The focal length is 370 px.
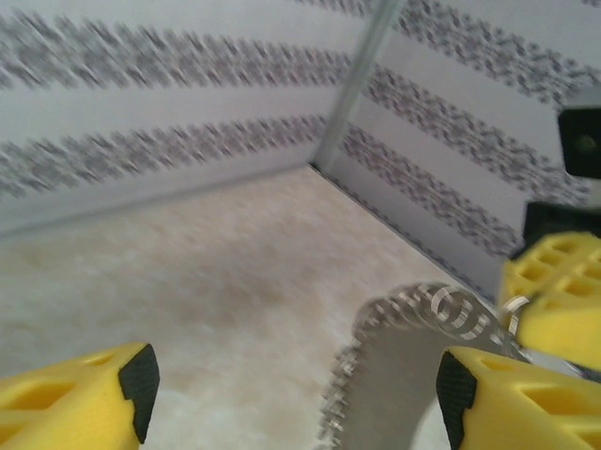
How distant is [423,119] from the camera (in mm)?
721

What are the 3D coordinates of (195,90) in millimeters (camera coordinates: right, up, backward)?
(-141, 197, -526)

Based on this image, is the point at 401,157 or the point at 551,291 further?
the point at 401,157

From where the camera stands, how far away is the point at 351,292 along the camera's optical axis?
1.814ft

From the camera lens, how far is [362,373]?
21.4 centimetres

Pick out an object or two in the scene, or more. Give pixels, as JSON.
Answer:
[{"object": "keyring", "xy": [435, 302]}]

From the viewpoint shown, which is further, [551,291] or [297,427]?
[297,427]

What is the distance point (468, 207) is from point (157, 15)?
0.609 m

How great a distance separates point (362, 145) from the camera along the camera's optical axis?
2.699ft

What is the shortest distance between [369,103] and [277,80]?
0.240 meters

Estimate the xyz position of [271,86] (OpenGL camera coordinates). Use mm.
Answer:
(-38, 244, -635)

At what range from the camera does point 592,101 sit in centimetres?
16.7

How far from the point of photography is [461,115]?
67.3cm

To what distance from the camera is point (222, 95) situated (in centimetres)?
56.8

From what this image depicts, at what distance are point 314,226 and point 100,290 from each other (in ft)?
1.165

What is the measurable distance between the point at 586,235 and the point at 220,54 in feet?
1.609

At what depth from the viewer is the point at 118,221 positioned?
50.6 cm

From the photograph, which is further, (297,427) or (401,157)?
(401,157)
